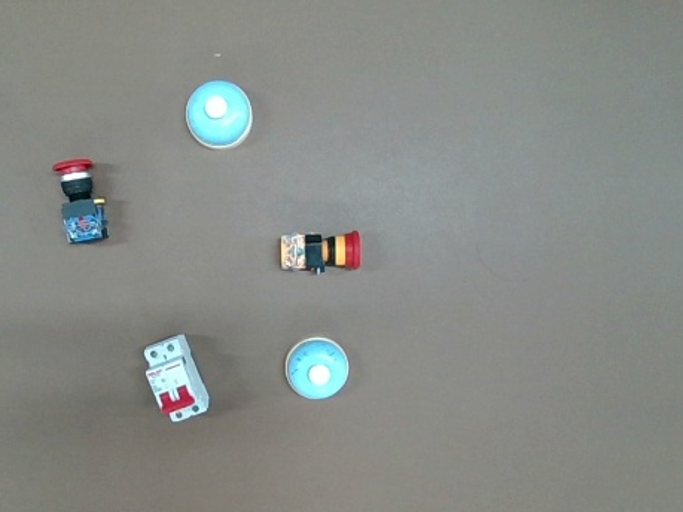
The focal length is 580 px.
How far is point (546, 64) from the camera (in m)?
0.556
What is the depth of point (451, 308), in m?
0.587
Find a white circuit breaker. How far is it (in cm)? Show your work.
Pixel: (173, 377)
Opposite edges: (160, 343), (190, 417)
Size in pixels = √((190 − 160)² + (417 − 343)²) = 80 px
Real size ≈ 7.7 cm
Depth = focal length × real size / size in pixels = 580 × 7.7 / 80 = 55.8 cm
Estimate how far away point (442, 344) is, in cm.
59.1
